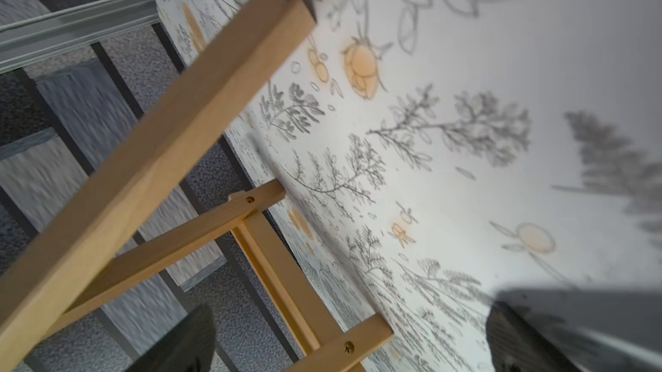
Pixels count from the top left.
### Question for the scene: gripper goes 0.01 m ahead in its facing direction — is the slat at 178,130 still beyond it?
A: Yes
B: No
A

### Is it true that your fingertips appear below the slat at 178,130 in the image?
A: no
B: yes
B

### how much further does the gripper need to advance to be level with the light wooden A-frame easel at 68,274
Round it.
0.01 m

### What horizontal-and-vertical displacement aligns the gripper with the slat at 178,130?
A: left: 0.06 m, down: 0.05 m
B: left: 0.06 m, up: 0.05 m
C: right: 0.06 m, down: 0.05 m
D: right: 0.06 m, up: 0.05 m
B

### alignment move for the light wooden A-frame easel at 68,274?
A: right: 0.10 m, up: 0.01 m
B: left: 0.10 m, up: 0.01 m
B

